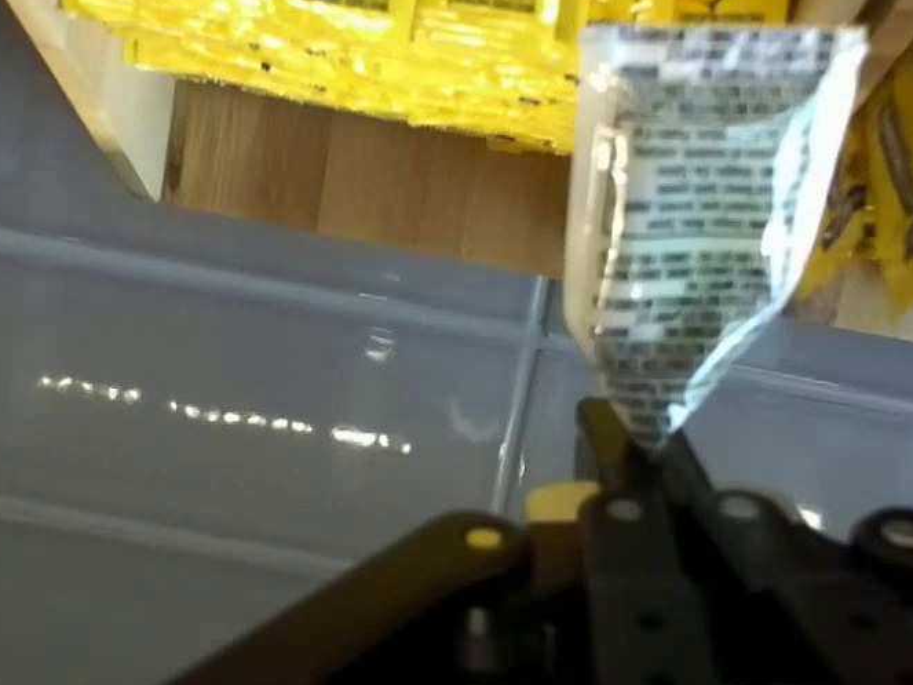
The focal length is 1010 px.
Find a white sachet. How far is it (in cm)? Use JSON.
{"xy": [704, 201], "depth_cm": 12.6}
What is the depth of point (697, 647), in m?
0.094
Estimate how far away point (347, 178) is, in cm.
30.2
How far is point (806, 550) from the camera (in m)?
0.115
